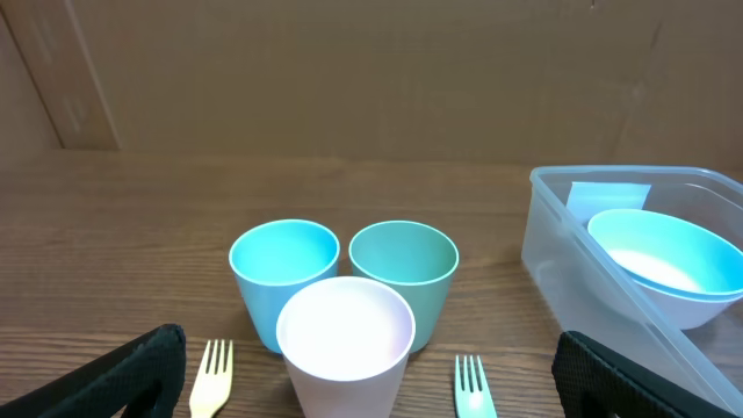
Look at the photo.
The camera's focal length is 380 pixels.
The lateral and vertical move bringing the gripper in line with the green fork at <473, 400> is 0.069 m to the right and 0.157 m down.
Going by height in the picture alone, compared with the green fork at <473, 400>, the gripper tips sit higher.
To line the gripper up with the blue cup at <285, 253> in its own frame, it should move 0.070 m to the left and 0.091 m down.
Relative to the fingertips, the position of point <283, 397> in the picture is lower.
